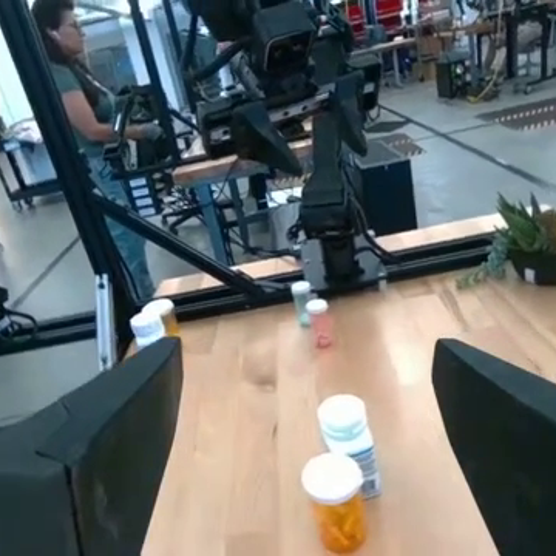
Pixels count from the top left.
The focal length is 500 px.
- Before approaching the cap at <331, 471>, how far must I move horizontally and vertically to be lined up? Give it in metres.
- Move the gripper 0.039 meters right and 0.223 meters down.
- How far forward until the jaws are level with the cap at <331, 471>? Give it in metres.
- 0.215 meters in the pointing direction.
